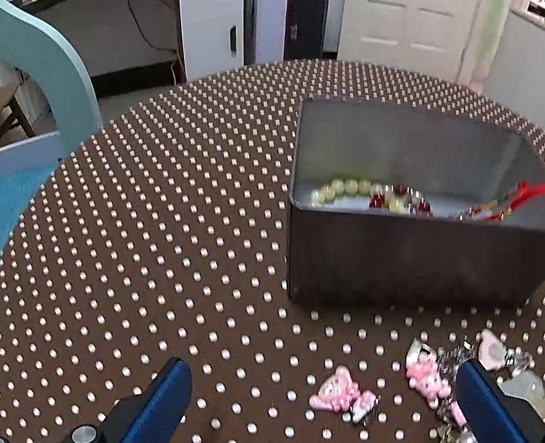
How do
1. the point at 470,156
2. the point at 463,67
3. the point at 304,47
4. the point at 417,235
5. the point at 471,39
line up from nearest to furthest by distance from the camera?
the point at 417,235 < the point at 470,156 < the point at 304,47 < the point at 471,39 < the point at 463,67

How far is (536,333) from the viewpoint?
160 mm

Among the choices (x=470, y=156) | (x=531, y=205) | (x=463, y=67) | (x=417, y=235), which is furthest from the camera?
(x=463, y=67)

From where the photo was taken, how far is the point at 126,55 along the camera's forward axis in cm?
193.1

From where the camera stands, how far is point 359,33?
188.6 centimetres

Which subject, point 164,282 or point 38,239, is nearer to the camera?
point 164,282

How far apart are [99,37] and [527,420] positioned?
241.2cm

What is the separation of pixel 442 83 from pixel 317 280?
0.36 meters

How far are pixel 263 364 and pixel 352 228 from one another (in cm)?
7.7

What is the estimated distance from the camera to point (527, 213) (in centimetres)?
17.5

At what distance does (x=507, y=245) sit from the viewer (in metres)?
0.14

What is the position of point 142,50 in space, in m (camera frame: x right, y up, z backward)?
(-0.827, 1.065, -1.922)

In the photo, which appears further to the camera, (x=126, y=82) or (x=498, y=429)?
(x=126, y=82)

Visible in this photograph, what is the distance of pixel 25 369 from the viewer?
15.3 centimetres

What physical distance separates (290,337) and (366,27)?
214.9cm

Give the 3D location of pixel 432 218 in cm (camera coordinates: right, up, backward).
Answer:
(6.3, 0.2, -13.1)

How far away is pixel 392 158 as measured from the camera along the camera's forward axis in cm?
22.2

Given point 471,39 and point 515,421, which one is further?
point 471,39

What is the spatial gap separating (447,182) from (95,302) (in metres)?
0.24

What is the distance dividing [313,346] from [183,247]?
3.83 inches

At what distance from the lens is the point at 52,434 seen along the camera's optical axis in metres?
0.13

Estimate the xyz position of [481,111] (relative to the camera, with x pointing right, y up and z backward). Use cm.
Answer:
(23.3, 13.5, -34.6)

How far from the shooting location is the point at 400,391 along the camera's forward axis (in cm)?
14.5
